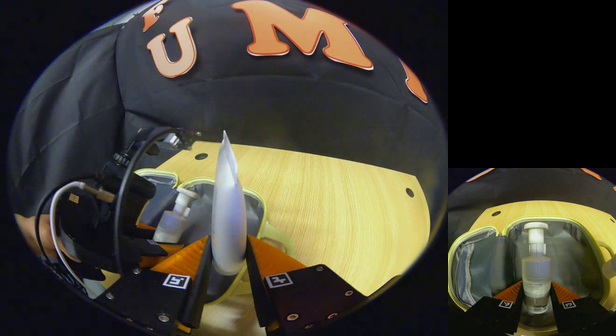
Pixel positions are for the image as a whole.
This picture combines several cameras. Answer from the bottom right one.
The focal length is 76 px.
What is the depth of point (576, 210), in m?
0.365
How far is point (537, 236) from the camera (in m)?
0.098
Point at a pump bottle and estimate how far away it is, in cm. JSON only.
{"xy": [536, 276], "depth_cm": 9.8}
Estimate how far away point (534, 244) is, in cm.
10.0
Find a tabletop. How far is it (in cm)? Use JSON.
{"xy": [551, 208], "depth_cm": 36.2}
